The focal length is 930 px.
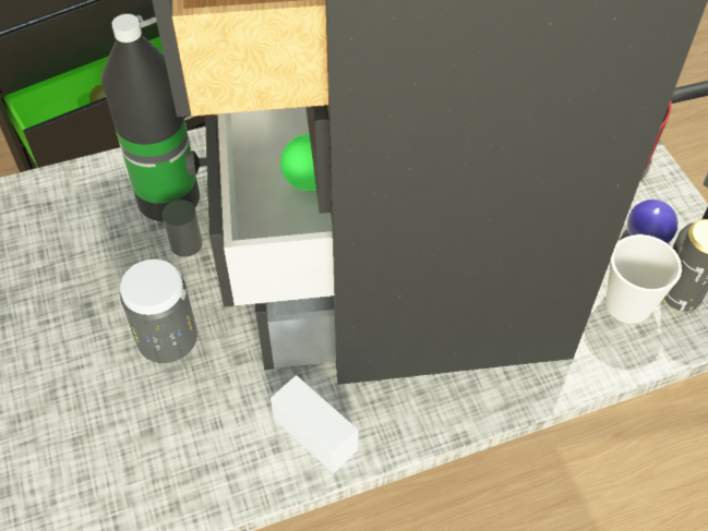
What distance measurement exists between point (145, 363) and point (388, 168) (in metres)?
0.486

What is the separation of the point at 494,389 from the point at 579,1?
563mm

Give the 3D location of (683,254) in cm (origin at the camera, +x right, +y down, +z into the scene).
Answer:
(40.4, -1.3, 113.9)

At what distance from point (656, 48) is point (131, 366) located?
0.728 m

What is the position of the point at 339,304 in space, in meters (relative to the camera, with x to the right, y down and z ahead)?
(-0.015, 0.042, 1.003)

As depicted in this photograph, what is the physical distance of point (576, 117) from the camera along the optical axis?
808 mm

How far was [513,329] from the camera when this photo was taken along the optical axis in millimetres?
1091

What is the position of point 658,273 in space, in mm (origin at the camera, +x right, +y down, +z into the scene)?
(388, 10, 1185)

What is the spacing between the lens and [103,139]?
7.050 ft

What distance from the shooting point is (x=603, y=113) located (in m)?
0.809

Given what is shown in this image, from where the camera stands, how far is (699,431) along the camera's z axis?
2.130 metres

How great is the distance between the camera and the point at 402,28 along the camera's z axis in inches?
27.78

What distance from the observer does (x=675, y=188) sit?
4.372ft

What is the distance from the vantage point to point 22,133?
6.886 ft

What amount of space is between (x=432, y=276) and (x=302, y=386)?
0.714ft

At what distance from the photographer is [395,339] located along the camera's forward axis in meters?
1.076

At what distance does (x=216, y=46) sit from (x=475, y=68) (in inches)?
8.11
